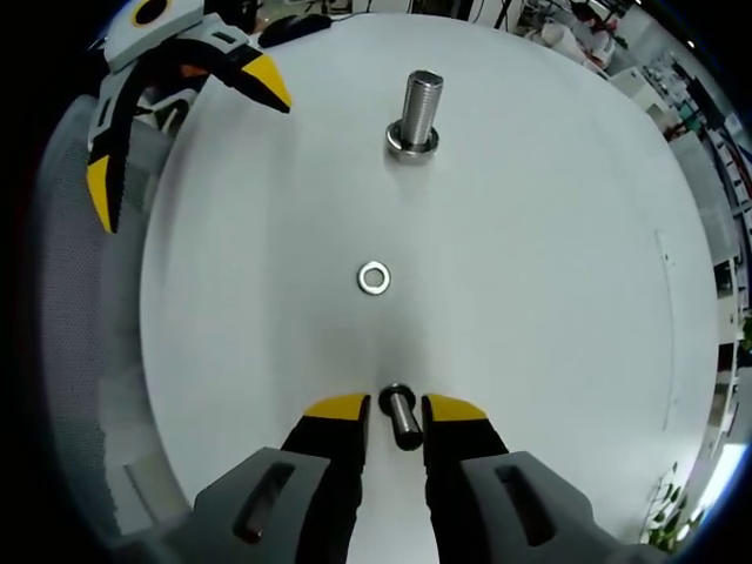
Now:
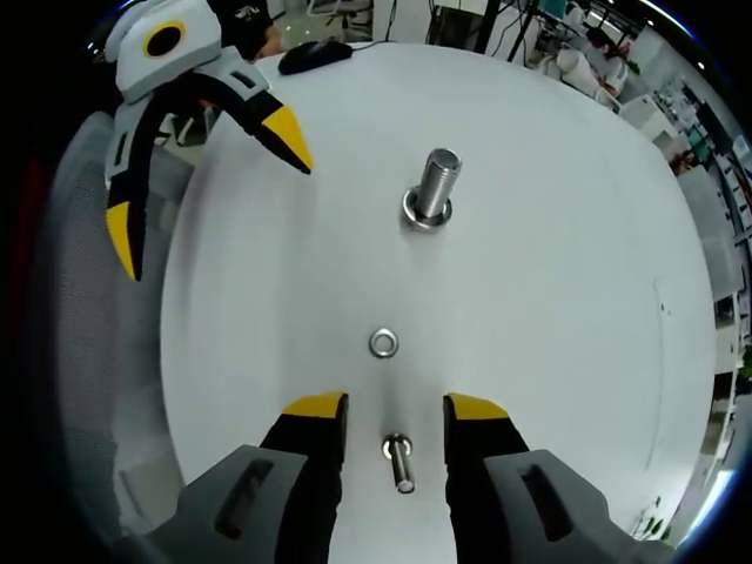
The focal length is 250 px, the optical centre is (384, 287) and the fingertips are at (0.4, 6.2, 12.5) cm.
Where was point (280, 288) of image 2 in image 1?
[260, 233]
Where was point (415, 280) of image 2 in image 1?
[404, 209]
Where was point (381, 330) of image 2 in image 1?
[370, 264]
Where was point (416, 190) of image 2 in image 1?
[399, 123]
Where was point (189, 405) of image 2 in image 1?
[171, 381]
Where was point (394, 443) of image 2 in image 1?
[392, 395]
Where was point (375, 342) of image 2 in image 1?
[364, 277]
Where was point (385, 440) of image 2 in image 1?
[383, 393]
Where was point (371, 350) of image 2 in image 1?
[360, 287]
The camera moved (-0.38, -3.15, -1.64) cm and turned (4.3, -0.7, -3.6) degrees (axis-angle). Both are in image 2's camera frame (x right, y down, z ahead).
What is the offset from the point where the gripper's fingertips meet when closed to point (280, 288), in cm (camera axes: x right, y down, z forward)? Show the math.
In image 1: (260, 233)
Lens distortion: too large to triangulate
Depth ≈ 16.8 cm
Right of the camera ≈ -7.4 cm
Down from the camera ≈ 0.1 cm
Offset = (right, down, depth) − fingertips = (-7.4, 0.1, 16.8) − (0.4, 6.2, 12.5) = (-7.8, -6.1, 4.3) cm
Between the fingers? no
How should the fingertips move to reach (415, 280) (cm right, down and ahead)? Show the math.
In image 1: (404, 209)
Lens distortion: small
Corrected for the turn = (404, 209) rotated by (-4.3, 0.7, 3.6) degrees = (411, 231)
Disparity in y = 231 − 280 = -49 px
Pixels from centre = 231 − 287 = -56 px
Depth = (focal length × move down − pixels from centre × move ahead) ÷ disparity = (250 × (-3.15) − (-56) × (-1.64)) ÷ (-49) = (-787.5 − 91.84) ÷ (-49) = -879.34 ÷ (-49) = 17.9 cm
Right of the camera = (x − centre x) × depth ÷ focal length = (415 − 384) × 17.9 ÷ 250 = 2.2 cm
Down from the camera = (y − centre y) × depth ÷ focal length = (280 − 287) × 17.9 ÷ 250 = -0.5 cm
Offset = (right, down, depth) − fingertips = (2.2, -0.5, 17.9) − (0.4, 6.2, 12.5) = (1.8, -6.7, 5.4) cm
Between the fingers? no
